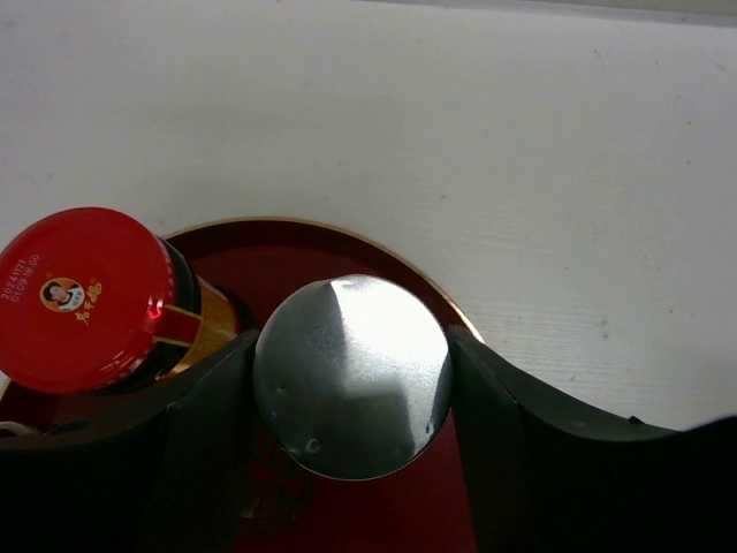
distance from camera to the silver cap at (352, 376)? ~114 millimeters.
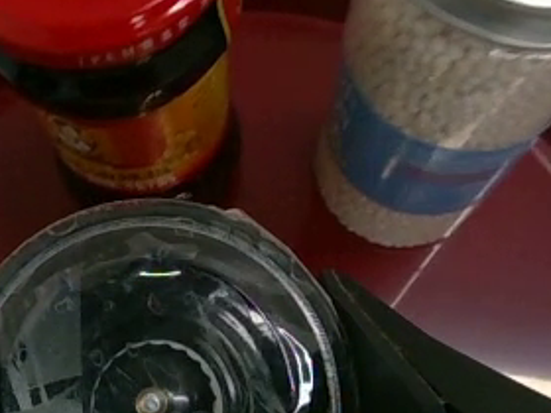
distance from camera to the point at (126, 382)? ~113 millimeters.
